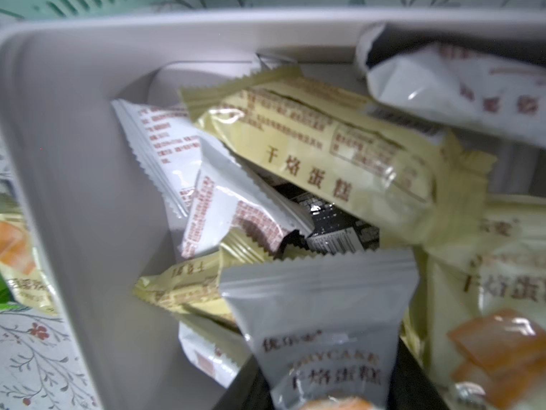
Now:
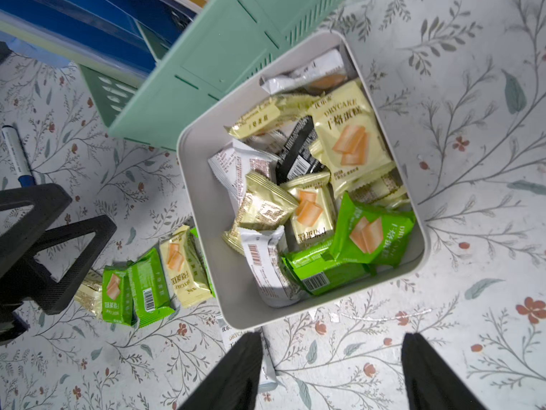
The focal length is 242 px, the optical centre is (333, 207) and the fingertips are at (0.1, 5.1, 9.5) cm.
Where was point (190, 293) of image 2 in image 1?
[50, 310]
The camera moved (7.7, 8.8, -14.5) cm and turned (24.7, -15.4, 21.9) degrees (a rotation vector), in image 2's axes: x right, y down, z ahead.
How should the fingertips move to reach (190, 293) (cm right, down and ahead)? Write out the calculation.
In image 1: (50, 310)
Lens distortion: small
Corrected for the turn = (50, 310) rotated by (-24.7, 15.4, -21.9) degrees = (172, 534)
Parallax in y = 534 - 293 = 241 px
Pixels from centre = 534 - 207 = 327 px
Depth = (focal length * move down - pixels from centre * move ahead) / parallax = (242 * 8.8 - 327 * (-14.5)) / 241 = (2129.6 - (-4741.5)) / 241 = 6871.1 / 241 = 28.5 cm
Right of the camera ~ -16.9 cm
Down from the camera ~ 9.5 cm
Offset = (right, down, depth) - fingertips = (-16.9, 9.5, 28.5) - (0.1, 5.1, 9.5) = (-17.0, 4.4, 19.0) cm
If I closed now, would that point be between the fingertips? no
